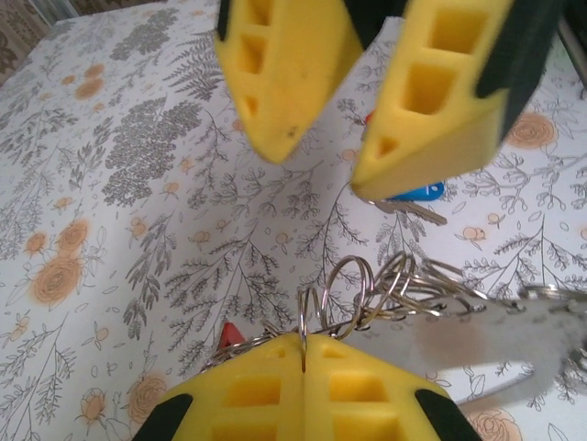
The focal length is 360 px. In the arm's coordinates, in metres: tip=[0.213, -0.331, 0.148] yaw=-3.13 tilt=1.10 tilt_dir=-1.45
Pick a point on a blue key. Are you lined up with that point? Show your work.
Blue key: at (433, 192)
Where the gripper would land if lowered vertically: (356, 419)
Offset right in the image: about 0.073 m
Offset up in the image: about 0.143 m
Image right, in the arm's axes = (cos(yaw), sin(yaw)) = (cos(-3.13), sin(-3.13)) = (-1.000, -0.012)
Image up, in the arm's axes = (-sin(yaw), cos(yaw)) = (0.012, -1.000)
Move = offset right * image right + offset up * image up = 0.073 * (-1.000, -0.012) + 0.143 * (0.012, -1.000) = (-0.071, -0.144) m
Target = tip + move = (0.213, -0.331) + (-0.071, -0.144) = (0.142, -0.475) m
Distance to move = sqrt((-0.071)^2 + (-0.144)^2) = 0.161 m
Lined up (within 0.02 m)? 0.161 >= 0.02, so no
